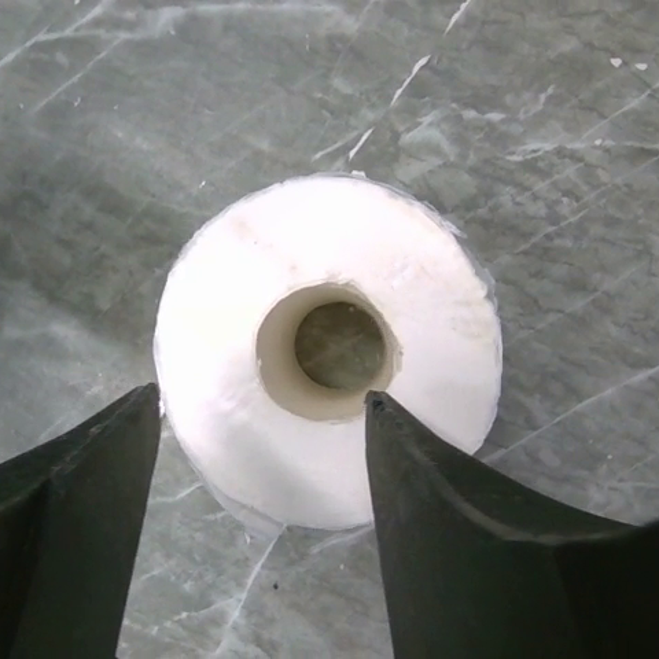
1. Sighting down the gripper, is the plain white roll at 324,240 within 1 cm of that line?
No
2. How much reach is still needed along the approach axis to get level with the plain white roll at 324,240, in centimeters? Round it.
5 cm
